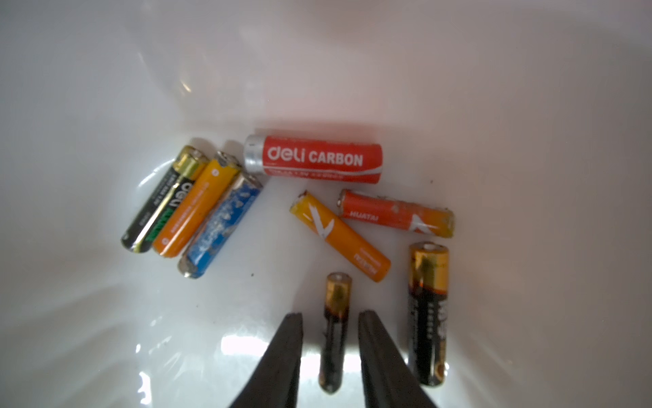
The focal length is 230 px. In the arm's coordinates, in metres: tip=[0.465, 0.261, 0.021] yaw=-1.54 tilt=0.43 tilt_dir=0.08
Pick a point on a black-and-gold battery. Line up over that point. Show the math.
Black-and-gold battery: at (336, 296)
Where the gripper would land: (329, 331)
Offset right in the image ≈ 0.002 m
Offset up in the image ≈ 0.015 m
Image right, in the arm's axes = (cos(yaw), sin(yaw)) = (cos(-1.54), sin(-1.54)) = (0.031, -1.000)
Image up, in the arm's axes = (-sin(yaw), cos(yaw)) = (1.000, 0.031)
Move = offset right * image right + offset up * image up = 0.002 * (0.031, -1.000) + 0.015 * (1.000, 0.031) = (0.015, -0.002) m
New position = tip + move = (0.465, 0.261) + (0.015, -0.002) = (0.480, 0.259) m
Distance to move = sqrt(0.015^2 + (-0.002)^2) = 0.015 m
Lined up before the move (within 0.02 m)? 0.015 < 0.02, so yes
